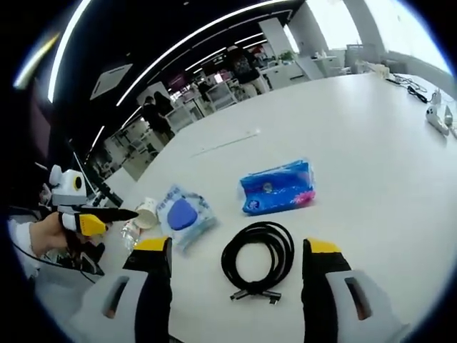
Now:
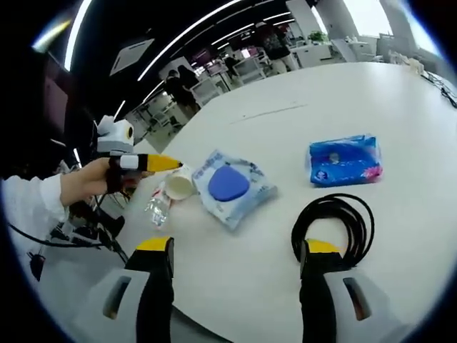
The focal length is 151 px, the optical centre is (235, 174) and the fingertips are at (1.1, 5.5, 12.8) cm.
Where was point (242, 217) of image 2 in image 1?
[188, 244]
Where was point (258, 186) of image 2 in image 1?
[202, 217]
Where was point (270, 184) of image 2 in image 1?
[211, 215]
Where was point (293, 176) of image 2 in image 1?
[232, 207]
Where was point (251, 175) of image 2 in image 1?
[199, 207]
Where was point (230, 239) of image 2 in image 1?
[181, 262]
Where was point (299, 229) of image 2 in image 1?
[228, 255]
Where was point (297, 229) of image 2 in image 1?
[226, 254]
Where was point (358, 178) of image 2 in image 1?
[288, 204]
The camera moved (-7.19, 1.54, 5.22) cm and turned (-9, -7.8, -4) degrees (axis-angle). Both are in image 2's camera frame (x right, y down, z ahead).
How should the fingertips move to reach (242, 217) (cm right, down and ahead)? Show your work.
In image 1: (188, 244)
Lens distortion: too large to triangulate
Estimated depth ≈ 25.1 cm
Right of the camera ≈ 1.3 cm
Down from the camera ≈ 7.4 cm
Offset = (right, down, depth) - fingertips = (1.3, 7.4, 25.1) - (1.1, 5.5, 12.8) = (0.2, 1.9, 12.3) cm
Between the fingers? no
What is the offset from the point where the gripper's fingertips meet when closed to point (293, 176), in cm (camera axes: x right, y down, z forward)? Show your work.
In image 1: (232, 207)
Lens distortion: too large to triangulate
Estimated depth ≈ 25.6 cm
Right of the camera ≈ 10.5 cm
Down from the camera ≈ 0.4 cm
Offset = (right, down, depth) - fingertips = (10.5, 0.4, 25.6) - (1.1, 5.5, 12.8) = (9.4, -5.1, 12.8) cm
Between the fingers? no
